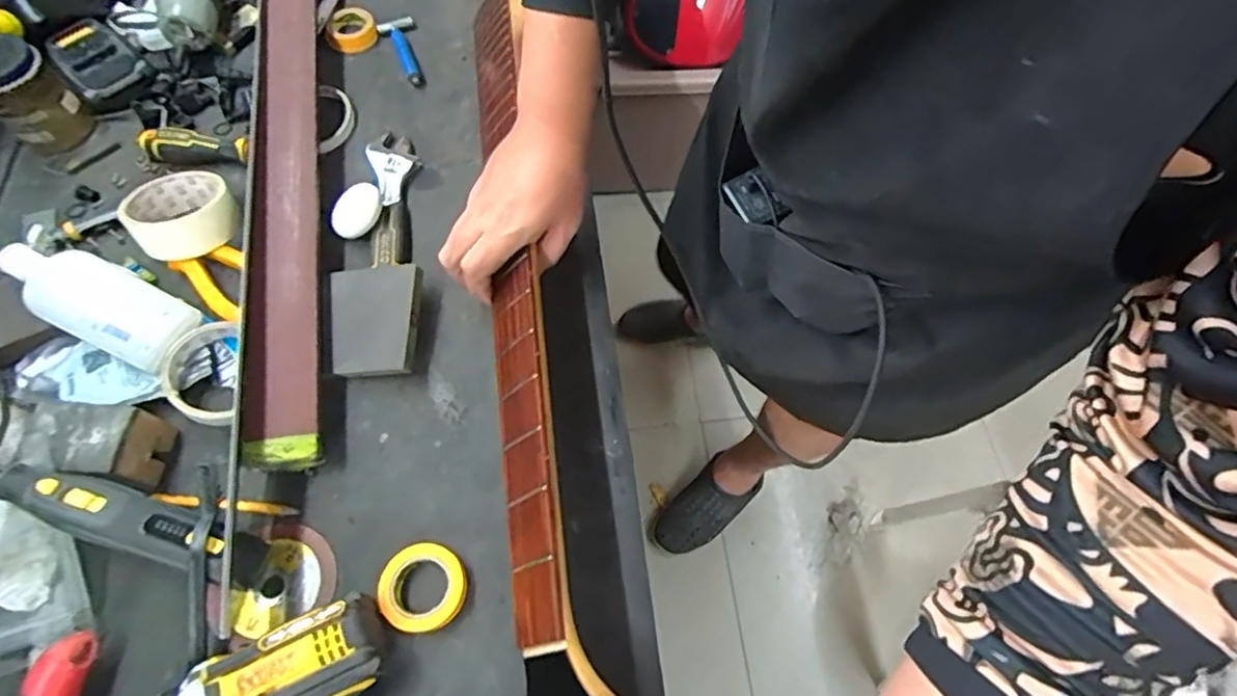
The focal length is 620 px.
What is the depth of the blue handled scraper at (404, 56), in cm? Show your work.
Edge pixels: (397, 18), (417, 88)
True size ≈ 8.2 cm
Size in pixels = √((417 − 397)² + (88 − 18)²) = 73 px
Depth = focal length × true size ÷ size in pixels = 620 × 8.2 ÷ 73 = 69.6 cm
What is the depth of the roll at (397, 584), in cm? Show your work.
Edge pixels: (376, 587), (469, 587)
True size ≈ 6.7 cm
Size in pixels = 469 − 376 = 93 px
Depth = focal length × true size ÷ size in pixels = 620 × 6.7 ÷ 93 = 44.7 cm
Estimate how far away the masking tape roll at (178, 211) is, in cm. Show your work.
Edge pixels: (117, 216), (239, 216)
True size ≈ 11.2 cm
Size in pixels = 239 − 117 = 122 px
Depth = focal length × true size ÷ size in pixels = 620 × 11.2 ÷ 122 = 56.9 cm
